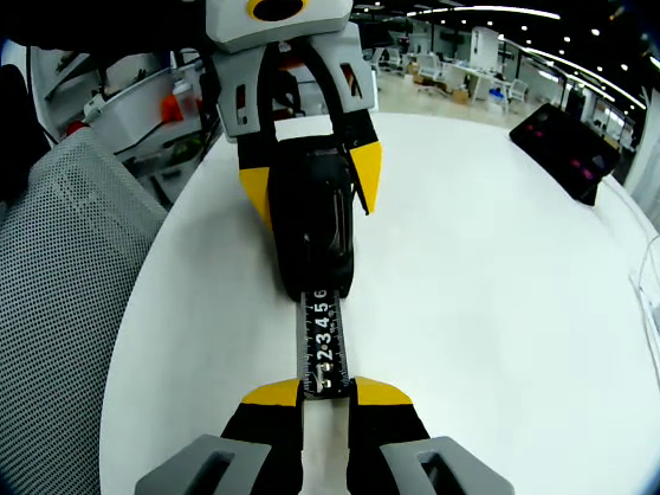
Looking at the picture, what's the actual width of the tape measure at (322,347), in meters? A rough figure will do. Somewhere near 0.02 meters.
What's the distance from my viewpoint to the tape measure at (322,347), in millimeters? 129 millimeters, roughly.
